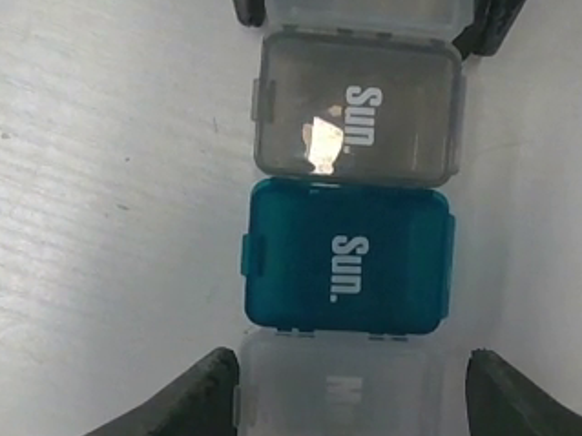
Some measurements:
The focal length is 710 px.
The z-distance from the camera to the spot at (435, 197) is 136 mm.
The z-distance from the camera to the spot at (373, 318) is 135 mm.
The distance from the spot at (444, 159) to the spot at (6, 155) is 92 mm.
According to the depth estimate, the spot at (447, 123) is 137 mm from the camera.
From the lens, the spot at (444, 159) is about 137 mm away.
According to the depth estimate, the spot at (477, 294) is 159 mm from the camera.
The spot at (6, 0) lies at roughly 158 mm from the camera.
